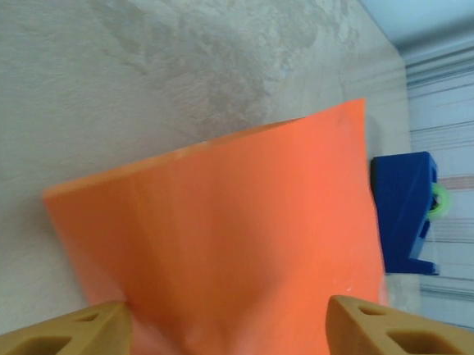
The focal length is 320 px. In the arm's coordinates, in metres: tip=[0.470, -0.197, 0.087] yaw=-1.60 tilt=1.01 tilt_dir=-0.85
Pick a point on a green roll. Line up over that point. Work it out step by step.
Green roll: at (442, 204)
Where the gripper would land: (225, 311)
Error right in the picture: about 0.388 m
Error up in the picture: about 0.069 m
Picture right, in the arm's axes = (cos(yaw), sin(yaw)) = (cos(-1.60), sin(-1.60)) = (-0.029, -1.000)
Picture up, in the arm's axes = (-sin(yaw), cos(yaw)) = (1.000, -0.029)
Move = error right * picture right + error up * picture up = 0.388 * (-0.029, -1.000) + 0.069 * (1.000, -0.029) = (0.058, -0.390) m
New position = tip + move = (0.470, -0.197) + (0.058, -0.390) = (0.528, -0.587) m
Distance to move = sqrt(0.058^2 + (-0.390)^2) = 0.394 m
Lined up before the move (within 0.02 m)? 0.394 >= 0.02, so no
